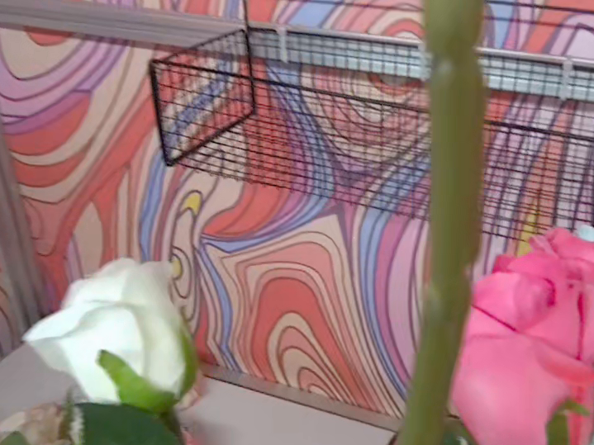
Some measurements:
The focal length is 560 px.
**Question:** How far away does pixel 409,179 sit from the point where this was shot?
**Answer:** 61.8 cm

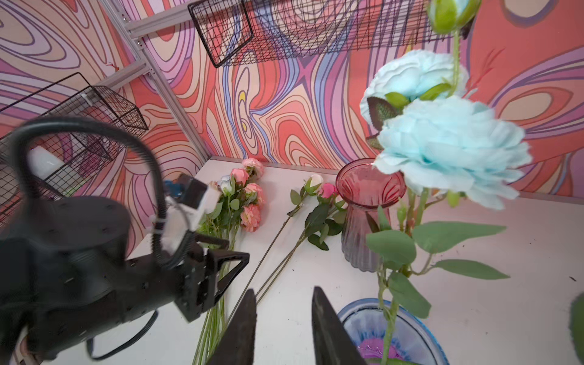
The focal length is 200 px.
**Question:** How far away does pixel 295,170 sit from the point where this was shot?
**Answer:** 69.6 cm

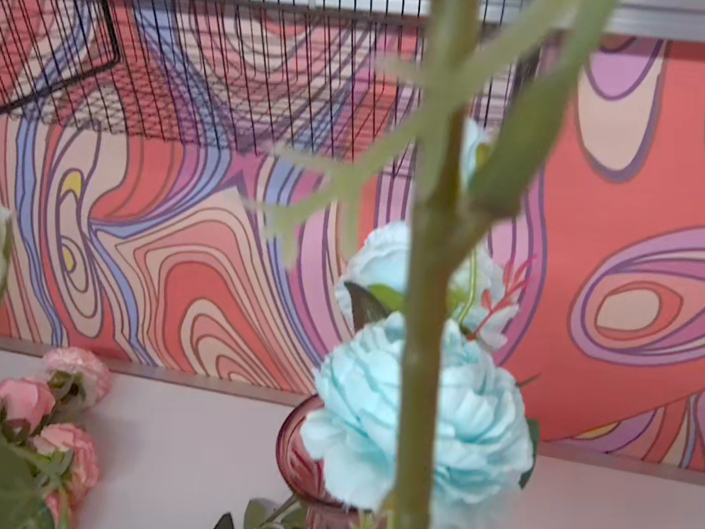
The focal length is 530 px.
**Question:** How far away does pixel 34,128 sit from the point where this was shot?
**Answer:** 62.7 cm

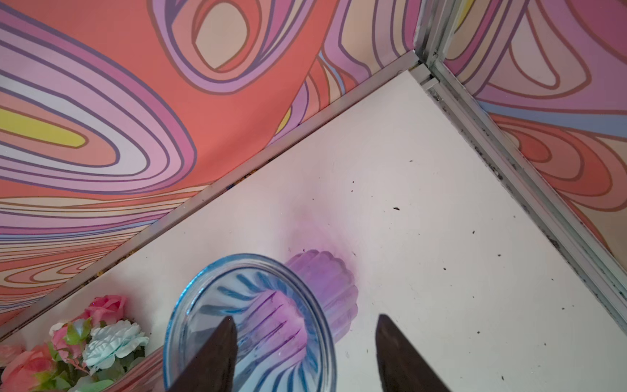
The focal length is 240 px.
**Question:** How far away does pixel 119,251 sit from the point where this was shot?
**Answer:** 44.2 cm

